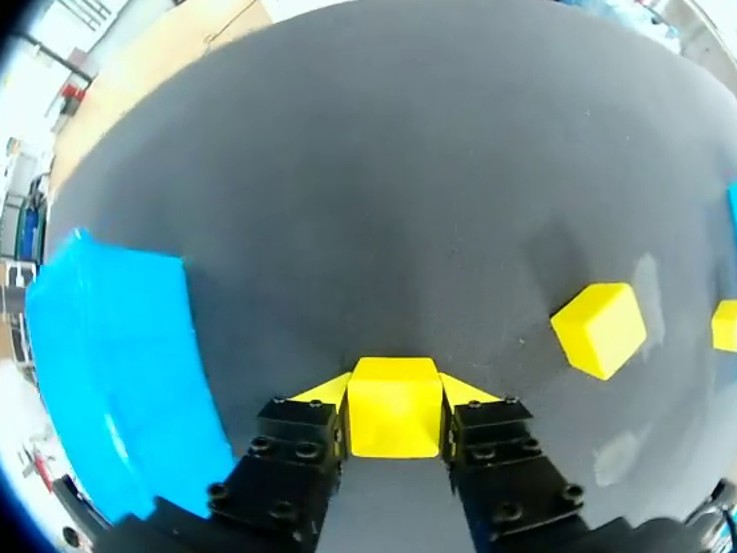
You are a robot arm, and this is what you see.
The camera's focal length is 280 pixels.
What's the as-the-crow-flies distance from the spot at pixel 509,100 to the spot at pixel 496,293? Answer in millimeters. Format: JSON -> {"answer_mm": 104}
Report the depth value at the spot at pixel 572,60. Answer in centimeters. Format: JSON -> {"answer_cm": 10.8}
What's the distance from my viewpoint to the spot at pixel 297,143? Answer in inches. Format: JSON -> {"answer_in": 5.0}
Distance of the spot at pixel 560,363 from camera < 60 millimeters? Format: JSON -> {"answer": false}
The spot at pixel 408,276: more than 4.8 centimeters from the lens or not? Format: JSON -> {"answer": true}
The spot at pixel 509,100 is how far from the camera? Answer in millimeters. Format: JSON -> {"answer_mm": 114}
